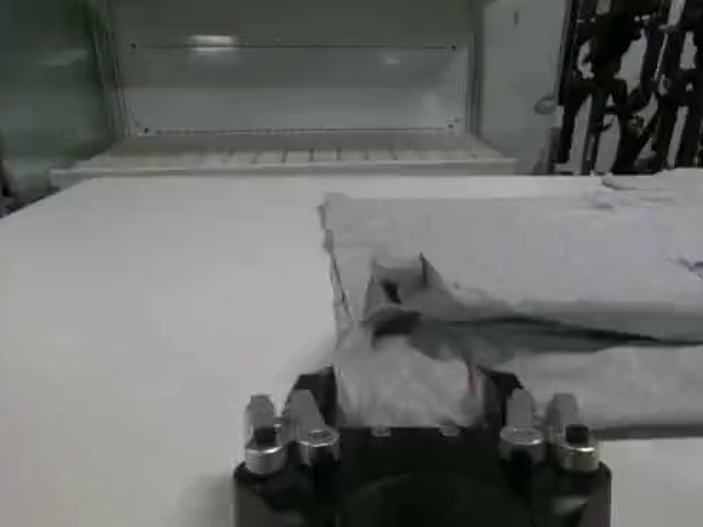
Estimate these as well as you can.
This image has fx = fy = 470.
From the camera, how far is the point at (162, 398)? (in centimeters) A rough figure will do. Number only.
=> 22
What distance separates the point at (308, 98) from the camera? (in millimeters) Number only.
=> 1250
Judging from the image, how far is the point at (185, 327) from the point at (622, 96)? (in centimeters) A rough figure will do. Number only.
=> 109
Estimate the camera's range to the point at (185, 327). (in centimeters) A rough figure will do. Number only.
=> 28
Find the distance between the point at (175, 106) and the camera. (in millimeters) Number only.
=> 1240
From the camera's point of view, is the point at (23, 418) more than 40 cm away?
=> No
